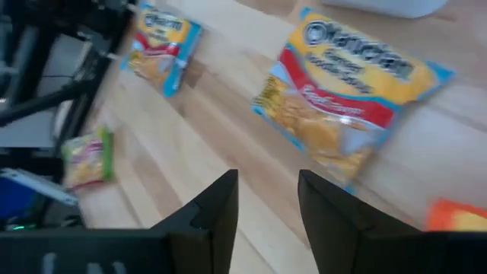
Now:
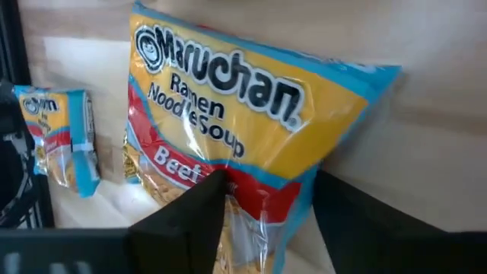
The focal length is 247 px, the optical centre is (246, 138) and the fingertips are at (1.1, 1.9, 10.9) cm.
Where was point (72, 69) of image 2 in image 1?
[191, 10]
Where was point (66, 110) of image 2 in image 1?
[185, 33]
